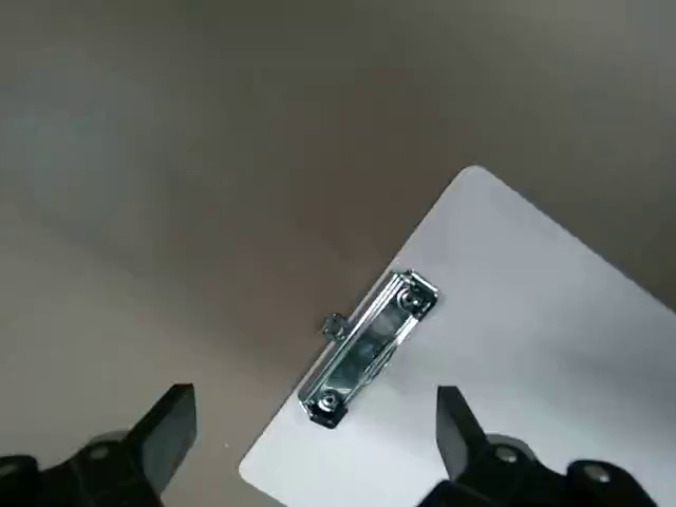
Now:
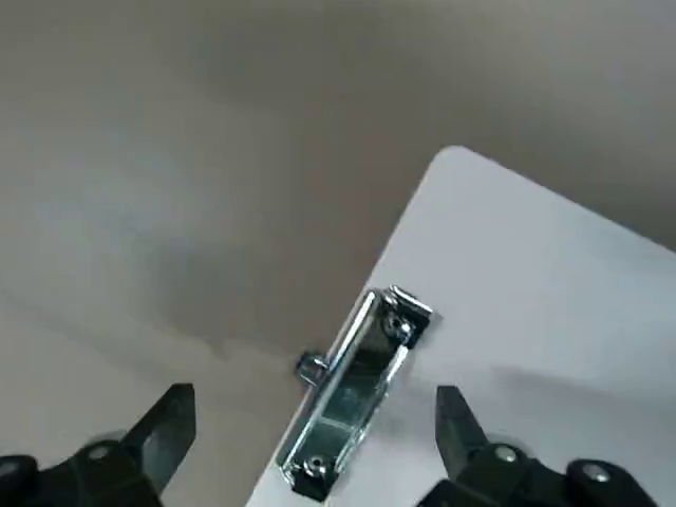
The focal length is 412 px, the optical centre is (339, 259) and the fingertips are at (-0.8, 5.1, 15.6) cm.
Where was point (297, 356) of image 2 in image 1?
[322, 317]
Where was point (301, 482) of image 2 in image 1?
[316, 413]
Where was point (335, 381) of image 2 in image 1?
[354, 338]
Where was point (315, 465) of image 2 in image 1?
[328, 401]
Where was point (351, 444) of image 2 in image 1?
[361, 387]
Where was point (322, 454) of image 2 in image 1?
[335, 394]
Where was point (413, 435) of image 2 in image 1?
[417, 384]
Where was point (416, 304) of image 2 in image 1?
[426, 285]
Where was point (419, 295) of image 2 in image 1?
[429, 278]
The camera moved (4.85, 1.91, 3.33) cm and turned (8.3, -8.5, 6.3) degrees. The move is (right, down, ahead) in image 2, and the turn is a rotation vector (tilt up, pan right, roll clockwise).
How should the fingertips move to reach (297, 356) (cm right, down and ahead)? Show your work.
In image 1: (322, 317)
Lens distortion: small
With the camera's turn undone = (322, 317) rotated by (-8.3, 8.5, -6.3) degrees = (394, 378)
Parallax in x = 394 − 297 = 97 px
Pixels from centre = 394 − 339 = 55 px
Depth = (focal length × move right − pixels from centre × move ahead) ÷ parallax = (412 × 4.85 − 55 × 3.33) ÷ 97 = (1998.2 − 183.15) ÷ 97 = 1815.05 ÷ 97 = 18.7 cm
Right of the camera = (x − centre x) × depth ÷ focal length = (297 − 339) × 18.7 ÷ 412 = -1.9 cm
Down from the camera = (y − centre y) × depth ÷ focal length = (356 − 259) × 18.7 ÷ 412 = 4.4 cm
From the fingertips = (right, down, depth) − fingertips = (-1.9, 4.4, 18.7) − (-0.8, 5.1, 15.6) = (-1.1, -0.7, 3.1) cm
Between the fingers? no
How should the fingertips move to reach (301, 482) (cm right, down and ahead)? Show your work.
In image 1: (316, 413)
Lens distortion: small
With the camera's turn undone = (316, 413) rotated by (-8.3, 8.5, -6.3) degrees = (400, 485)
Parallax in x = 400 − 301 = 99 px
Pixels from centre = 400 − 339 = 61 px
Depth = (focal length × move right − pixels from centre × move ahead) ÷ parallax = (412 × 4.85 − 61 × 3.33) ÷ 99 = (1998.2 − 203.13) ÷ 99 = 1795.07 ÷ 99 = 18.1 cm
Right of the camera = (x − centre x) × depth ÷ focal length = (301 − 339) × 18.1 ÷ 412 = -1.7 cm
Down from the camera = (y − centre y) × depth ÷ focal length = (482 − 259) × 18.1 ÷ 412 = 9.8 cm
From the fingertips = (right, down, depth) − fingertips = (-1.7, 9.8, 18.1) − (-0.8, 5.1, 15.6) = (-0.9, 4.7, 2.5) cm
Between the fingers? no
